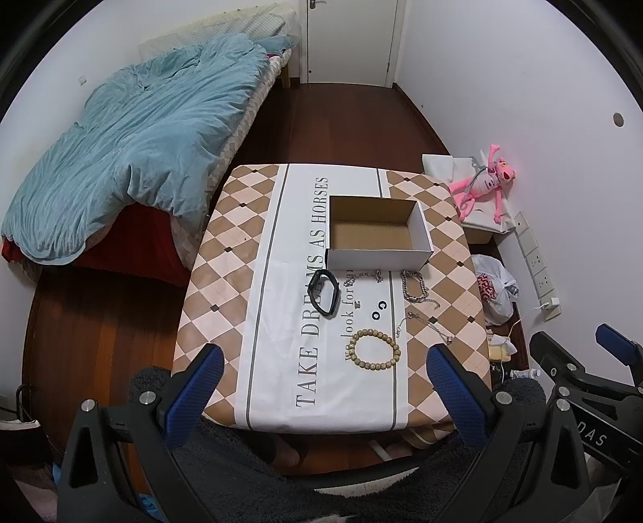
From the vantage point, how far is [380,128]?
150.3 centimetres

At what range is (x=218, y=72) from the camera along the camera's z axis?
742mm

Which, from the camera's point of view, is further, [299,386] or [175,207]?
[175,207]

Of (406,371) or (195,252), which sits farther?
(195,252)

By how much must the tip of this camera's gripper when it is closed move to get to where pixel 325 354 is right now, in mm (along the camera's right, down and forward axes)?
(4, 93, 244)

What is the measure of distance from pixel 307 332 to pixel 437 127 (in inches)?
65.58

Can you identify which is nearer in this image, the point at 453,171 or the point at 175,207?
the point at 175,207

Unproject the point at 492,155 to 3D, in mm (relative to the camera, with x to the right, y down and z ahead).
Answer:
(719, -502, 775)

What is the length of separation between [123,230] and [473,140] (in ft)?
5.074

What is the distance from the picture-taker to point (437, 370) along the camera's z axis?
0.320 feet

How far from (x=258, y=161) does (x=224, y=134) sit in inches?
28.93

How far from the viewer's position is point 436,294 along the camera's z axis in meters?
0.426

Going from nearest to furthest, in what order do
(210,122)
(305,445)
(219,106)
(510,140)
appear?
1. (210,122)
2. (219,106)
3. (305,445)
4. (510,140)

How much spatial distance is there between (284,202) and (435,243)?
1.103ft

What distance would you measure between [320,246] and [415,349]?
0.838 feet

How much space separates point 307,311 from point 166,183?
40.3 centimetres

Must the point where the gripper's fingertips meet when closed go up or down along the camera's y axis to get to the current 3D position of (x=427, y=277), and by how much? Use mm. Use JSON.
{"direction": "up", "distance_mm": 27}

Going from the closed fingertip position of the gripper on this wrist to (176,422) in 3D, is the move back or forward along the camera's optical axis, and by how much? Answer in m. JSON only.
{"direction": "back", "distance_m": 0.070}

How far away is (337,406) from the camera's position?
0.336 meters

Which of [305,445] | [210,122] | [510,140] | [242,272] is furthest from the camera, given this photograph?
[510,140]

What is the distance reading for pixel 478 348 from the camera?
0.374 meters

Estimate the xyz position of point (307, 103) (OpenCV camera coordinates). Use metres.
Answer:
(-0.130, -1.389, 1.677)

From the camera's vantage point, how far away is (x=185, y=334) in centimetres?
37.8

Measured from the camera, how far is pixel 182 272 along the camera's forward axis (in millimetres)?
634

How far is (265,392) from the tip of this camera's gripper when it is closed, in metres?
0.273

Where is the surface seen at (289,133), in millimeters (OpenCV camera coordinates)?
(-218, -924, 1433)

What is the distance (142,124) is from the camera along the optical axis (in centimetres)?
60.5
